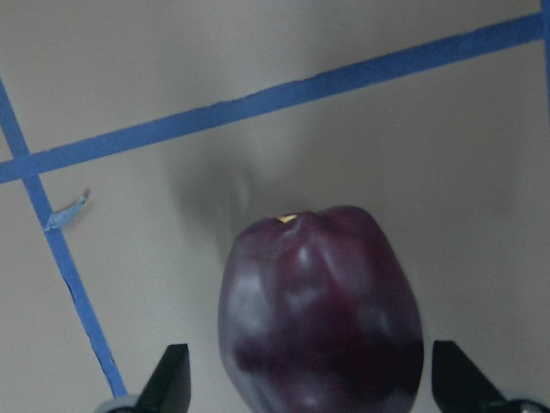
> What's the distance to the spot at <242, 90> from the camera position? Use a full sentence.
Along the camera's viewing axis, the spot at <242, 90> is 17.0 centimeters out.
> How far is the spot at <408, 329> from me, looking through this camera? Use a full sentence.
The spot at <408, 329> appears at a camera distance of 14.3 centimeters.
> The spot at <387, 400> vs the spot at <153, 339>: is the first one farther from the camera?
no
> Camera distance of the spot at <337, 120>? Use a full sentence.
In this image, the depth of the spot at <337, 120> is roughly 16.9 centimeters.
> the depth at the spot at <119, 63>? Use a full sentence.
The spot at <119, 63> lies at roughly 17.3 centimeters from the camera.
> What is the depth value of the spot at <240, 165>? Use a full sentence.
Seen from the camera, the spot at <240, 165> lies at a depth of 18.0 centimeters.
